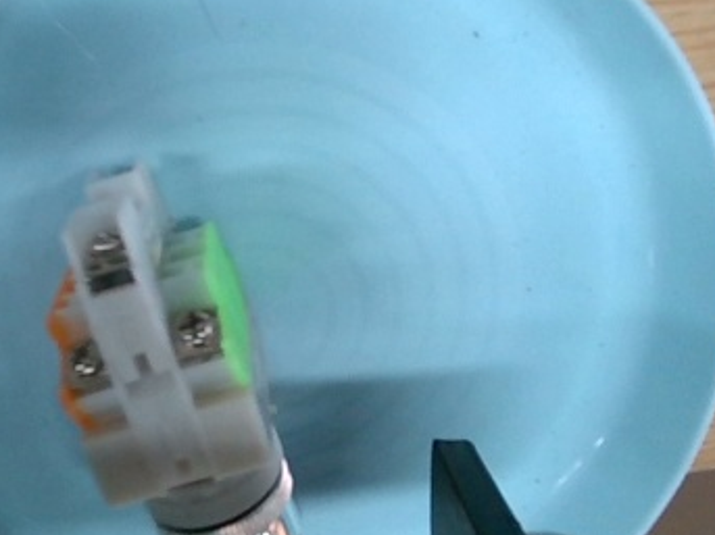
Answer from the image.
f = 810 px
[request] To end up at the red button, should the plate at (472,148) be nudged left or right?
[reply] left
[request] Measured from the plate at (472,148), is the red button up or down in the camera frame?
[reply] down
